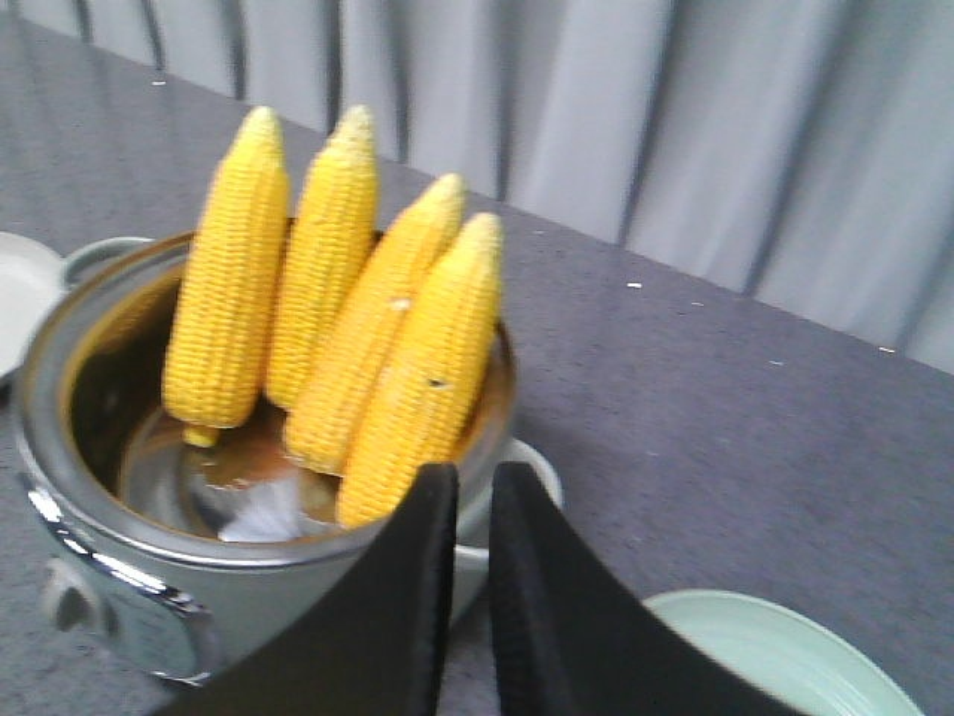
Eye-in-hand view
<question>To get to the white plate seen at x=756, y=637, must the corn cob seen at x=213, y=372 move right or left in the picture?</question>
<answer>right</answer>
<question>Is the corn cob seen at x=213, y=372 wider than 2.3cm in width? Write 1 for yes and 0 for no.</question>
<answer>1</answer>
<question>In the image, to move the corn cob seen at x=213, y=372 to the white plate seen at x=756, y=637, is the direction down or up?</question>
<answer>down</answer>
